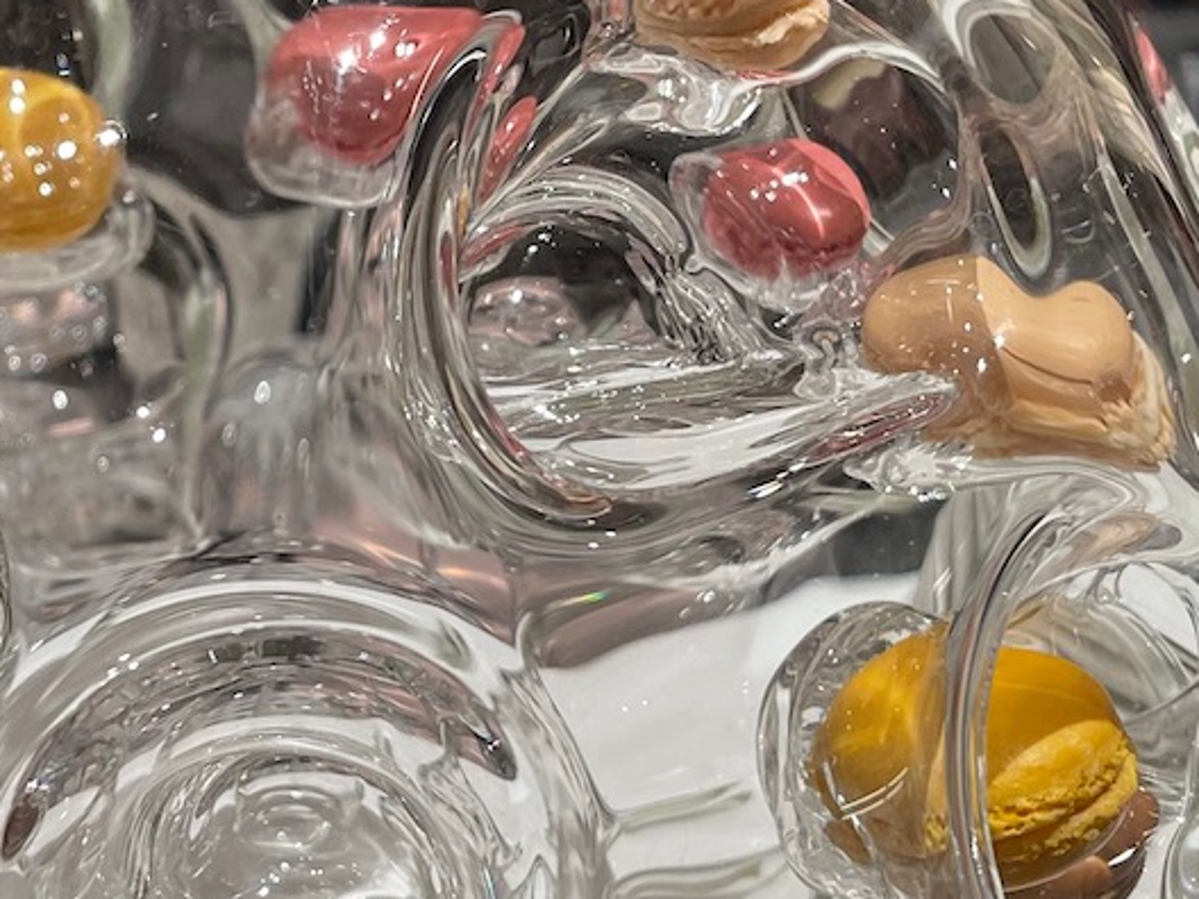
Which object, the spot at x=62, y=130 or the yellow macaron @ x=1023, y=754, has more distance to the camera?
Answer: the spot at x=62, y=130
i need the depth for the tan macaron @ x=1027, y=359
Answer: 0.520 m
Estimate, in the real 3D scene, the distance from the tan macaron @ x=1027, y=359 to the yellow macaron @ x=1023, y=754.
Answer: 0.064 m
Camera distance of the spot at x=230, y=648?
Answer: 0.613 m
